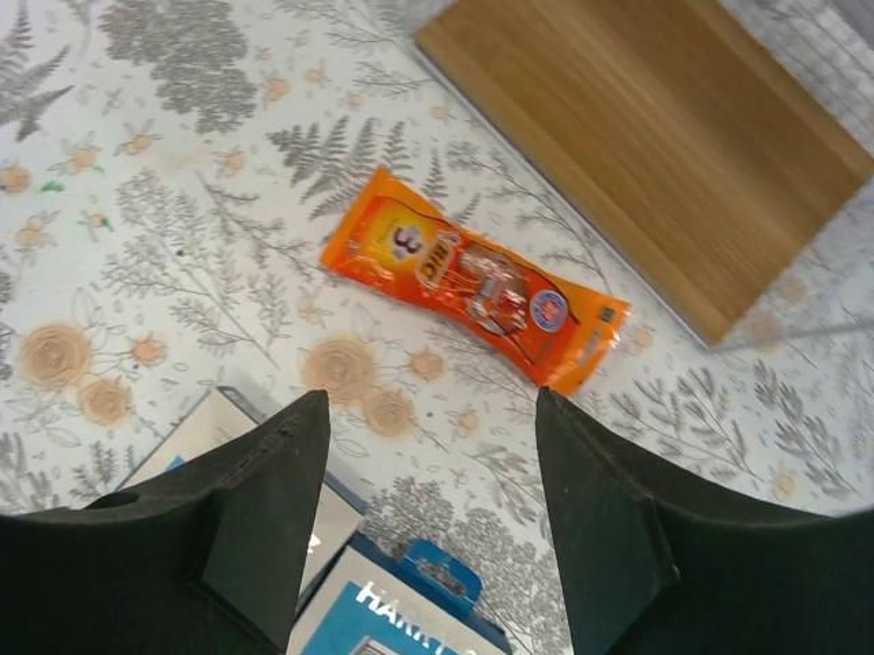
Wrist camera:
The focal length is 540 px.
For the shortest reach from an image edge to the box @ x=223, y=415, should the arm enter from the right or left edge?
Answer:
left
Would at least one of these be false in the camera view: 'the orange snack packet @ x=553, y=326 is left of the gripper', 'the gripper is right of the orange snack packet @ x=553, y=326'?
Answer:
yes
